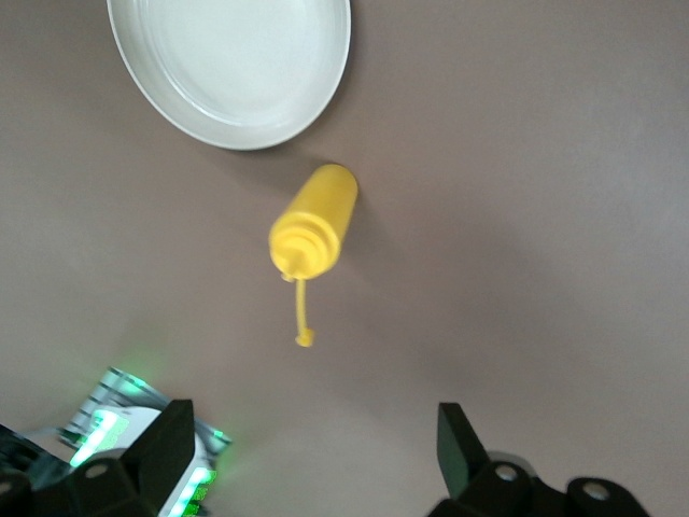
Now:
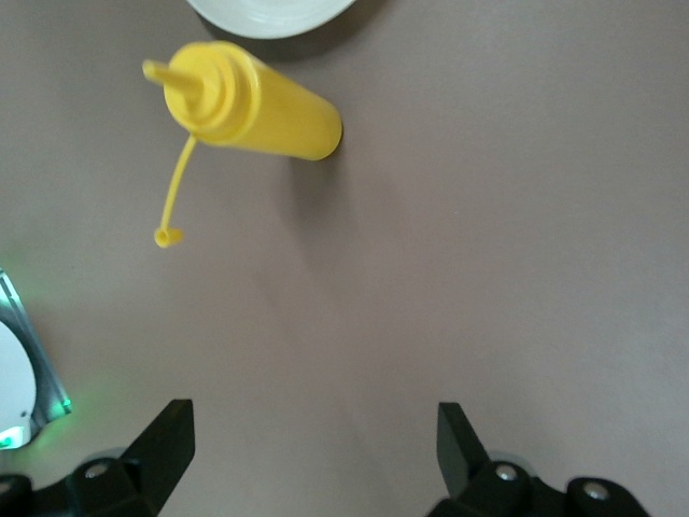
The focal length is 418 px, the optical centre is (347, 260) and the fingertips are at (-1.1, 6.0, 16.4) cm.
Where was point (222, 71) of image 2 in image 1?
[312, 240]
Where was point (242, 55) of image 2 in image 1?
[315, 217]
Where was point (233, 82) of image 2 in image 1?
[322, 243]
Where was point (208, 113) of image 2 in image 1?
[313, 268]
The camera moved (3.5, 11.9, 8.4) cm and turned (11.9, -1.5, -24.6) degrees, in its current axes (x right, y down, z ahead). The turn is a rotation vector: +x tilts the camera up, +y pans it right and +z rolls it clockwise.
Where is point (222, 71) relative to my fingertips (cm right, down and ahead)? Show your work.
Match in image 1: (312, 240)
Lens distortion: small
Without the rotation = (312, 240) rotated by (-11.9, 1.5, 24.6) degrees = (316, 314)
Shift in y = 314 − 71 = 243 px
Pixels from centre = 314 − 260 = 54 px
Depth = (focal length × move down − pixels from centre × move ahead) / shift = (418 × 11.9 − 54 × 8.4) / 243 = (4974.2 − 453.6) / 243 = 4520.6 / 243 = 18.6 cm
Right of the camera = (x − centre x) × depth / focal length = (222 − 347) × 18.6 / 418 = -5.6 cm
Down from the camera = (y − centre y) × depth / focal length = (71 − 260) × 18.6 / 418 = -8.4 cm
Offset = (right, down, depth) − fingertips = (-5.6, -8.4, 18.6) − (-1.1, 6.0, 16.4) = (-4.5, -14.4, 2.2) cm
Would the fingertips close on that exact spot? no
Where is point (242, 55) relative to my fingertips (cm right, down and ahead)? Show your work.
Match in image 1: (315, 217)
Lens distortion: small
Without the rotation = (315, 217) rotated by (-11.9, 1.5, 24.6) degrees = (328, 294)
Shift in y = 294 − 55 = 239 px
Pixels from centre = 294 − 260 = 34 px
Depth = (focal length × move down − pixels from centre × move ahead) / shift = (418 × 11.9 − 34 × 8.4) / 239 = (4974.2 − 285.6) / 239 = 4688.6 / 239 = 19.6 cm
Right of the camera = (x − centre x) × depth / focal length = (242 − 347) × 19.6 / 418 = -4.9 cm
Down from the camera = (y − centre y) × depth / focal length = (55 − 260) × 19.6 / 418 = -9.6 cm
Offset = (right, down, depth) − fingertips = (-4.9, -9.6, 19.6) − (-1.1, 6.0, 16.4) = (-3.8, -15.6, 3.2) cm
Would the fingertips close on that exact spot? no
